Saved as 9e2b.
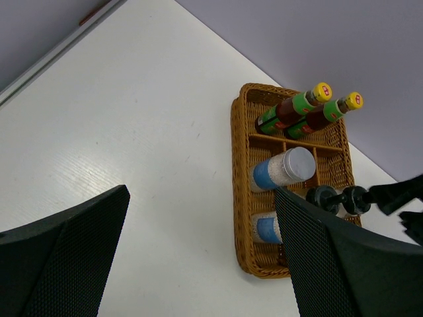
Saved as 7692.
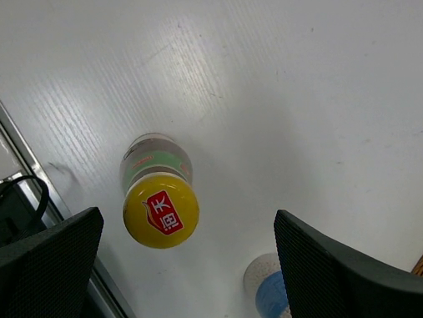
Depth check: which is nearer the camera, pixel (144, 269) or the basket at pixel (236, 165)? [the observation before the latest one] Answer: Pixel (144, 269)
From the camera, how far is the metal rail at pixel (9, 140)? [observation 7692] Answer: 29.0 centimetres
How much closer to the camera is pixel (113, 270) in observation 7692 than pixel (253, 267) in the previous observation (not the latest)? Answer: 12.8 centimetres
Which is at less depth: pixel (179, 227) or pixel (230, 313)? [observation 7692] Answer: Pixel (179, 227)
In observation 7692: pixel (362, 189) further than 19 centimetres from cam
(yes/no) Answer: Yes
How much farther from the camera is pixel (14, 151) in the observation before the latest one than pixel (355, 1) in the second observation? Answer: 7.8 centimetres
